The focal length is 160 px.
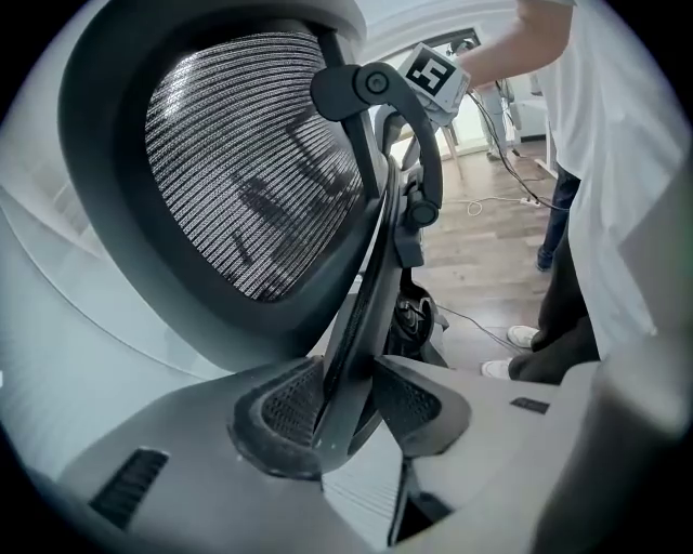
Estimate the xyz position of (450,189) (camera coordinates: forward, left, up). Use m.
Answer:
(1.523, -1.165, 0.963)

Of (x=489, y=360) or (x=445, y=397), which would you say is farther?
(x=489, y=360)

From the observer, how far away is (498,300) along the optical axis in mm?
796

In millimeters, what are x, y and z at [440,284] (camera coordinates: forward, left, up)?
(1080, -671, -60)

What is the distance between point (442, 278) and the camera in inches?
42.95

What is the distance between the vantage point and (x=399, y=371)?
3.06 inches

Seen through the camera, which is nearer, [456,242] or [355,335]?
[355,335]

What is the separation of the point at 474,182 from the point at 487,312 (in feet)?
4.928

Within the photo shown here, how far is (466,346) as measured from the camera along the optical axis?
0.779 meters

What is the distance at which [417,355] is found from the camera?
328 millimetres

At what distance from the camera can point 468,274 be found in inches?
39.20

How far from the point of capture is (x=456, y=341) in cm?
82.5

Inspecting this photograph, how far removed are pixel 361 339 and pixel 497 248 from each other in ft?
4.640

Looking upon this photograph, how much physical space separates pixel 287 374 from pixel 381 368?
0.055m

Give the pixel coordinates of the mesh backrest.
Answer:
[250,163]

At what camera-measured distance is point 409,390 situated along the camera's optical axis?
0.066 m

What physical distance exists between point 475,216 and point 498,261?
51.3 cm

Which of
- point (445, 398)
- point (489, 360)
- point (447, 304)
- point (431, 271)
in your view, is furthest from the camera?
point (431, 271)
